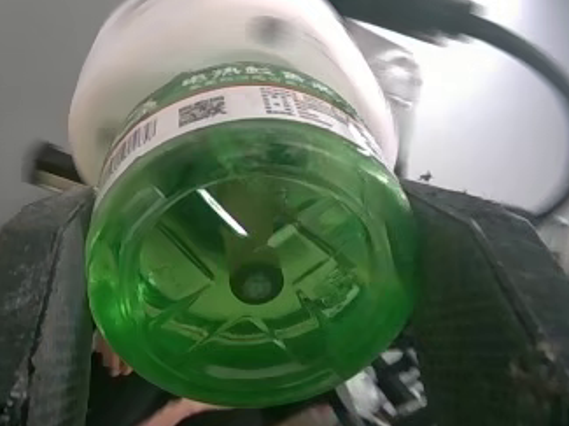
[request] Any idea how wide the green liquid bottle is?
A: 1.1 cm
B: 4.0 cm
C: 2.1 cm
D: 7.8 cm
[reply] B
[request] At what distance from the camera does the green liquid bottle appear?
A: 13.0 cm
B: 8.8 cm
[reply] B
